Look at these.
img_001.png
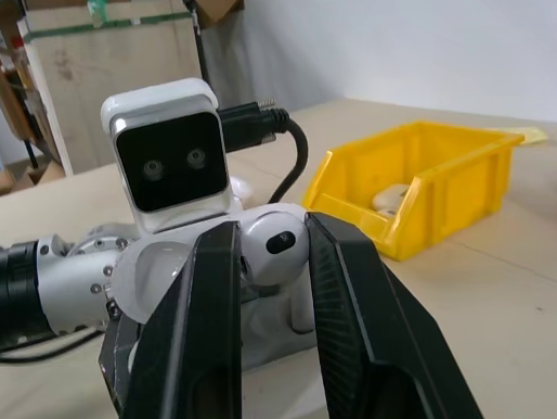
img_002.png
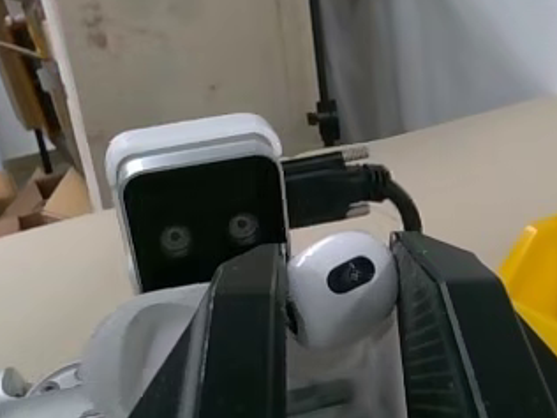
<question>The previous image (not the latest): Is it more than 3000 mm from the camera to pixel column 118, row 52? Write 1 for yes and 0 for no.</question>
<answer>0</answer>
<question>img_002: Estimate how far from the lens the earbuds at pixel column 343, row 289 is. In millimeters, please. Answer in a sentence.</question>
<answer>It's 96 mm away.</answer>
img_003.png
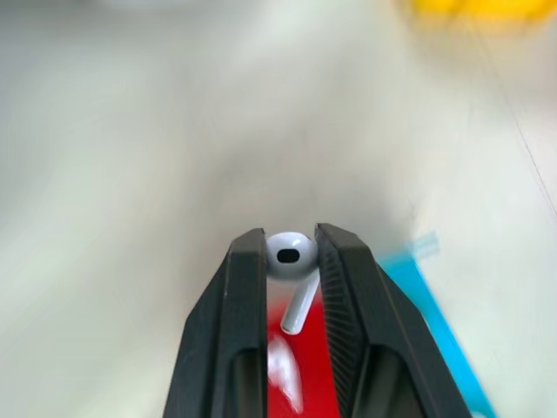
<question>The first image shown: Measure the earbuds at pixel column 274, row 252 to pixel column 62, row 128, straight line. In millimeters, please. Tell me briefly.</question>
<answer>About 1122 mm apart.</answer>
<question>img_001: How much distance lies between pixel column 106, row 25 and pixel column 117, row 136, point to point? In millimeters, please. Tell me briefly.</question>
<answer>1037 mm</answer>
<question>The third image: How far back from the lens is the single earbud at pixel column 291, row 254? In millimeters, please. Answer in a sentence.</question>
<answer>It's 96 mm away.</answer>
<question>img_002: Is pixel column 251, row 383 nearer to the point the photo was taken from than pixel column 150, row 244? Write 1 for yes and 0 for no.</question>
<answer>1</answer>
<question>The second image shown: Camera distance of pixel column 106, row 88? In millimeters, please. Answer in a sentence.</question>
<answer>It's roughly 1116 mm from the lens.</answer>
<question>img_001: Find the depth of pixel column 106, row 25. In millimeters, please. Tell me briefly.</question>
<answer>Around 1025 mm.</answer>
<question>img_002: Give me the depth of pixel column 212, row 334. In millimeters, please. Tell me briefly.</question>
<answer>Close to 71 mm.</answer>
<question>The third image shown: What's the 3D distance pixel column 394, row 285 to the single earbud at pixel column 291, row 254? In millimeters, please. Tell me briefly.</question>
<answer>Straight line: 32 mm.</answer>
